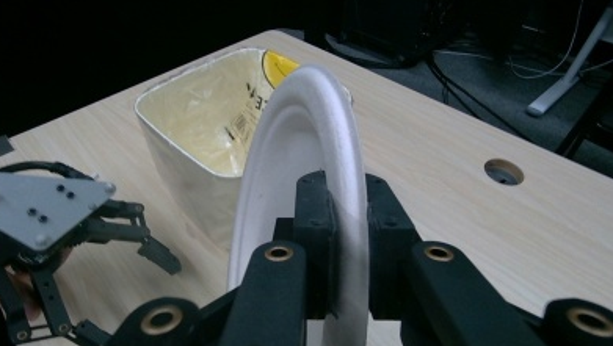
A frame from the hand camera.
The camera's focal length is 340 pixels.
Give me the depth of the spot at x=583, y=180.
17.1 inches
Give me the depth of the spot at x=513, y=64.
73.7 inches
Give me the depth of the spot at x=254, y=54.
15.0 inches
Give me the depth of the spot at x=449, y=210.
15.9 inches
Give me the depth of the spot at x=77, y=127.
20.2 inches
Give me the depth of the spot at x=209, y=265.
14.0 inches
